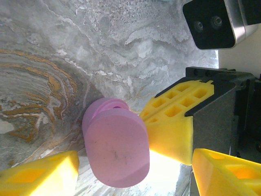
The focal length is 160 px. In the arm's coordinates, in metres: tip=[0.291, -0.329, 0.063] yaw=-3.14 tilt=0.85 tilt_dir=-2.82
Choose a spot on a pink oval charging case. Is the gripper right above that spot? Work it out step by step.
Pink oval charging case: at (116, 147)
Going straight down, the gripper lands at: (127, 154)
Offset right in the picture ≈ -0.004 m
Offset up in the picture ≈ 0.004 m
Picture right, in the arm's axes = (cos(yaw), sin(yaw)) = (cos(-3.14), sin(-3.14)) = (-1.000, -0.002)
Picture up, in the arm's axes = (-sin(yaw), cos(yaw)) = (0.002, -1.000)
Move = offset right × picture right + offset up × picture up = -0.004 × (-1.000, -0.002) + 0.004 × (0.002, -1.000) = (0.004, -0.004) m
Goal = tip + move = (0.291, -0.329) + (0.004, -0.004) = (0.295, -0.333) m
Distance to move = √(0.004² + (-0.004)²) = 0.006 m
Lined up (within 0.02 m)? 0.006 < 0.02, so yes
